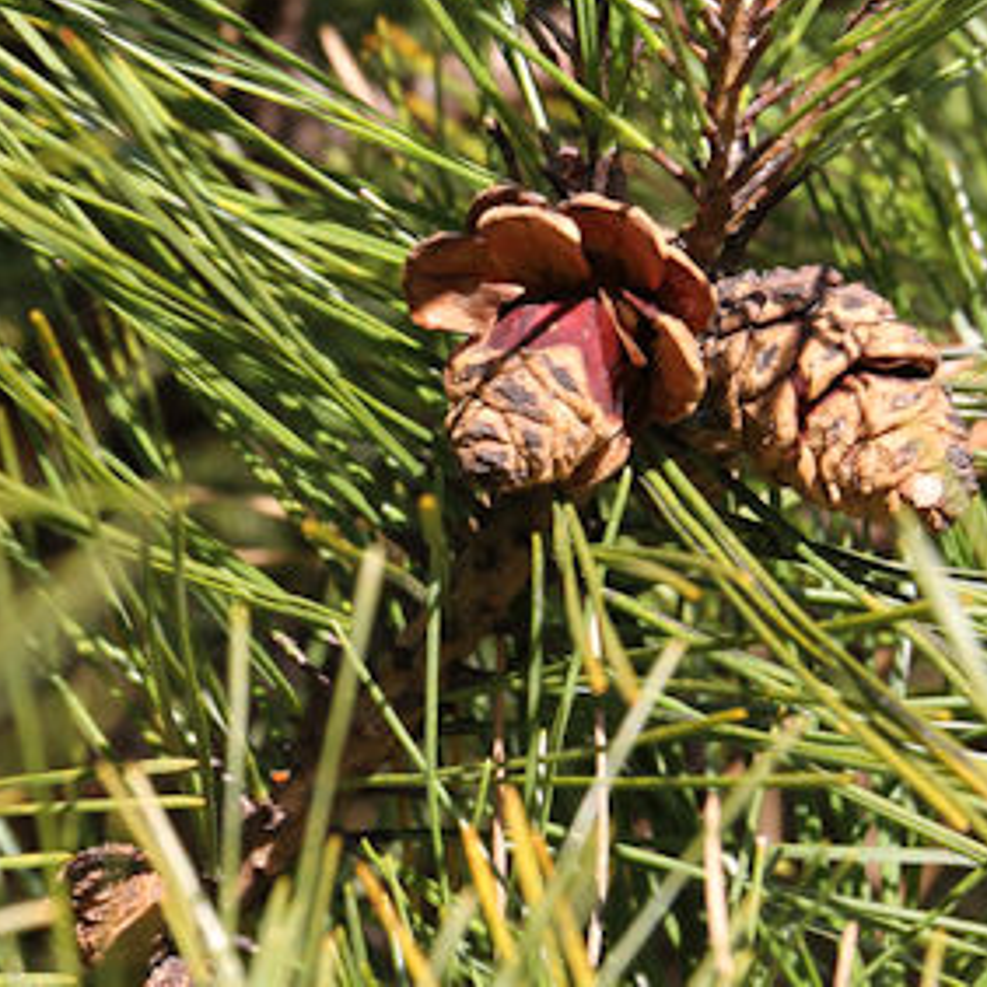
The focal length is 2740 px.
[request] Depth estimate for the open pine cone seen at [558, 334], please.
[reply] approximately 41.9 centimetres
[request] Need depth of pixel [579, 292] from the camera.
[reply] approximately 43.0 centimetres
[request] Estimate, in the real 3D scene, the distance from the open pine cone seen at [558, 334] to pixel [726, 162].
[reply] approximately 4.7 centimetres
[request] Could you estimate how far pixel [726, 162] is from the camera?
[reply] approximately 44.6 centimetres
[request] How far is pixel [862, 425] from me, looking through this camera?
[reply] approximately 41.9 centimetres
